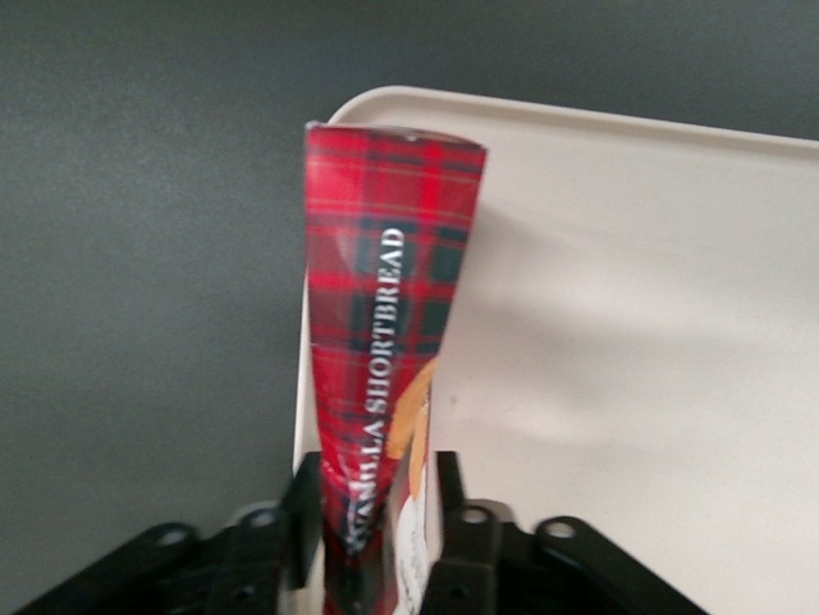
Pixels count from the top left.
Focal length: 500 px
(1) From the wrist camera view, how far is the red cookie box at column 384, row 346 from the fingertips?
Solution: About 75 millimetres.
